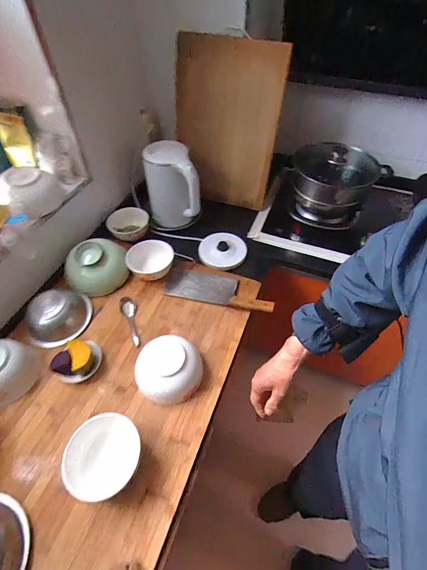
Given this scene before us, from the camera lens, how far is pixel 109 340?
737 mm

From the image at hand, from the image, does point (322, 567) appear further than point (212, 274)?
Yes

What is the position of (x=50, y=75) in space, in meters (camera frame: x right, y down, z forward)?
(-0.377, -0.483, 0.693)

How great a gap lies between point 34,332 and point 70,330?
8.4 cm

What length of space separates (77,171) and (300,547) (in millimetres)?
1452

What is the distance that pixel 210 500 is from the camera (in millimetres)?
1160

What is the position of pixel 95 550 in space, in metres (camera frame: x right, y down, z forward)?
(-0.194, 0.434, 0.491)

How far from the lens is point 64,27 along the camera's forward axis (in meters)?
0.962

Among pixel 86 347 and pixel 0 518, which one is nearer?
pixel 0 518

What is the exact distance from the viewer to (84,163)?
0.854m

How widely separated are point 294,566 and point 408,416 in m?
1.187

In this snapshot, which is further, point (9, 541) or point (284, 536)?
point (284, 536)

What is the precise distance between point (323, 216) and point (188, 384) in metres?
0.721

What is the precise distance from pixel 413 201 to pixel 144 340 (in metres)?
1.000

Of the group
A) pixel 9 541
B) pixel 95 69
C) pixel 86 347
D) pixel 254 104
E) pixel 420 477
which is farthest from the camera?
pixel 95 69

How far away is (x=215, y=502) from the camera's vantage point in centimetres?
115.9

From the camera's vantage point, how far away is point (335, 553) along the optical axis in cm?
102.9

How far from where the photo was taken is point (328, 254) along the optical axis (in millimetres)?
924

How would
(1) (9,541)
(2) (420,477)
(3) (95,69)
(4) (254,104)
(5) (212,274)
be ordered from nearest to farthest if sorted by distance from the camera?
(2) (420,477) < (1) (9,541) < (5) (212,274) < (4) (254,104) < (3) (95,69)

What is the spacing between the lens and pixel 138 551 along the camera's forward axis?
1.603 ft

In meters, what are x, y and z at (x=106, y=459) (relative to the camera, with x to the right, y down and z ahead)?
(-0.184, 0.298, 0.515)

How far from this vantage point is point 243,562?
42.70 inches

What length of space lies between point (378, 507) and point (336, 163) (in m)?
0.874
